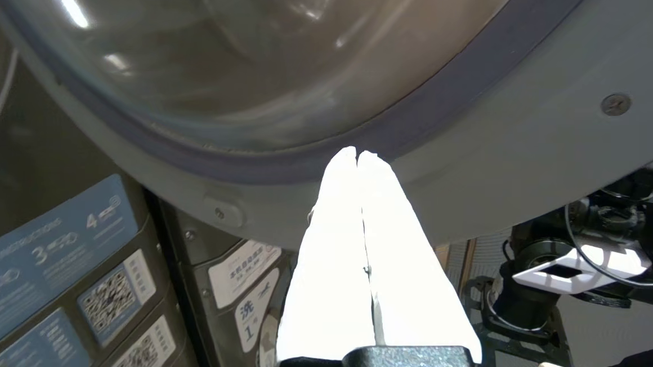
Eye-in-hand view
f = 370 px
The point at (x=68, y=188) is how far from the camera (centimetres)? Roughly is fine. It's 41cm away.
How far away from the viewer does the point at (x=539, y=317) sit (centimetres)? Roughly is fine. 51cm.
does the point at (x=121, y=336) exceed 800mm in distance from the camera No
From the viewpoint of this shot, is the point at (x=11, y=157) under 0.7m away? Yes
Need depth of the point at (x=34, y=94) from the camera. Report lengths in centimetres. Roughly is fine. I'd say 37cm.
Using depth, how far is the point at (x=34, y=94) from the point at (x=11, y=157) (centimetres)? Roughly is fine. ~7cm
